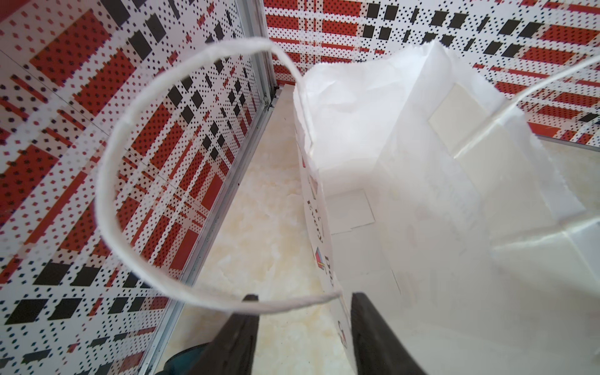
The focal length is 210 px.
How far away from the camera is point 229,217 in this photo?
393 mm

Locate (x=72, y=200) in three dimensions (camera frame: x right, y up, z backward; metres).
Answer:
(-0.224, -0.014, -0.204)

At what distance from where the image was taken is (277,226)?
15.13 inches

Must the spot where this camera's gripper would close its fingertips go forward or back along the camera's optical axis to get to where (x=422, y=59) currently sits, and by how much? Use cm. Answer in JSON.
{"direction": "forward", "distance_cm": 8.1}

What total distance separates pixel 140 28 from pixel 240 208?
0.887ft

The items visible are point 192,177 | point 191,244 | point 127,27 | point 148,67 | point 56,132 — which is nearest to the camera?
point 56,132

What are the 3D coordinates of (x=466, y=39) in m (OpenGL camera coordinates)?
(0.286, 0.240, -0.368)

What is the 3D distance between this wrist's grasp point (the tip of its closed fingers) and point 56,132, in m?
0.25

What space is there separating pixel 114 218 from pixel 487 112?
0.36 meters

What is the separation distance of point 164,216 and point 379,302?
348 millimetres

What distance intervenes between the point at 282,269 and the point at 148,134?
10.53 inches

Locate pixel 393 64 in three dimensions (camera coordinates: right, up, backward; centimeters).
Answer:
(7.6, 9.5, -17.7)

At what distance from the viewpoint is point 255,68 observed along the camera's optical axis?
481 mm

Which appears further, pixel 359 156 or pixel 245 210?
pixel 245 210

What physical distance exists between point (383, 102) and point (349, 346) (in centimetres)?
25.7

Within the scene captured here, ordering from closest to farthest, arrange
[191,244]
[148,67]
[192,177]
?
[148,67] < [192,177] < [191,244]

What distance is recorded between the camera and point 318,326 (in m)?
0.32

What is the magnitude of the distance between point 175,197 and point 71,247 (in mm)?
137

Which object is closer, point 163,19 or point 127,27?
point 127,27

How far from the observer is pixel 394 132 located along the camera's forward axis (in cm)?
23.9

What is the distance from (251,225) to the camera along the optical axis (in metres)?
0.39

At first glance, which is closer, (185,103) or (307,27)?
(185,103)

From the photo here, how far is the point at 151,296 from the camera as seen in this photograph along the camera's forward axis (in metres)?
0.34

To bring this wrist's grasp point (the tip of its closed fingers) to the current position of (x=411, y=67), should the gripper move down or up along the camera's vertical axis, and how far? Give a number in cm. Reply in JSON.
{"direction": "up", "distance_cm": 14.5}

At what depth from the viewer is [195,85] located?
1.069 feet

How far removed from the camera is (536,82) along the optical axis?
1.305 ft

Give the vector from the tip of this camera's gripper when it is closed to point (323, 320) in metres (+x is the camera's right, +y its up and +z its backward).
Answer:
(0.032, -0.144, -0.229)
